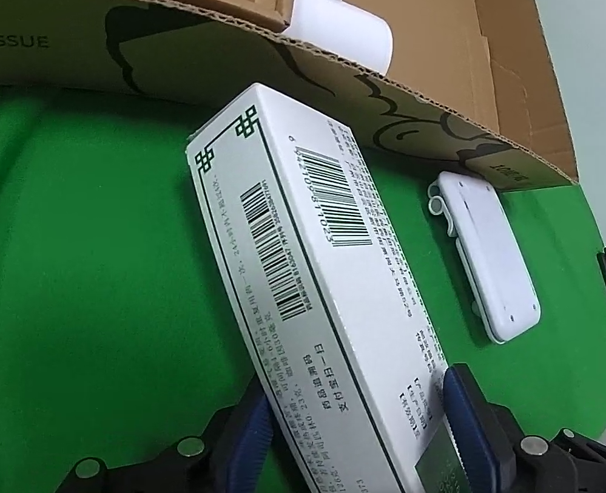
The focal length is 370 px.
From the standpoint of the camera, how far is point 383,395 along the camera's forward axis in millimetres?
90

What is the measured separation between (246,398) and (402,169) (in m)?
0.17

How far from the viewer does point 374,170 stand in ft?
0.66

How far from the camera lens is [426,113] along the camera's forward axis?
14.8 cm

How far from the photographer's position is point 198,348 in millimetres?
119

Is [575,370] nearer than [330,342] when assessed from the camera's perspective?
No

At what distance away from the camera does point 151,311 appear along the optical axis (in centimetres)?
11.6

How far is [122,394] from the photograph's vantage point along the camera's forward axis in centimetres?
10.0

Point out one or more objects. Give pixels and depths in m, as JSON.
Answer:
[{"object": "green label", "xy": [451, 492], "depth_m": 0.091}]

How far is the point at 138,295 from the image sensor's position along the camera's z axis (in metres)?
0.12

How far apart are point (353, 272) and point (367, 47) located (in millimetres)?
99

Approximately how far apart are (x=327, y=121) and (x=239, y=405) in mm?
96

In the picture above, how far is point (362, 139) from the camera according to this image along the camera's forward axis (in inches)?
7.34

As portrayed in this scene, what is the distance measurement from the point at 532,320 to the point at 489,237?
0.06 metres

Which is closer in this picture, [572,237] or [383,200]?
[383,200]

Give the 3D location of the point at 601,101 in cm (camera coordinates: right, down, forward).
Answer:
(55.7, -29.9, 50.3)

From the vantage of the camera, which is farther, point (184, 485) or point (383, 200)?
point (383, 200)

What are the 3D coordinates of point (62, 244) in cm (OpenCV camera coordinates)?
(-8.2, -0.2, 10.7)
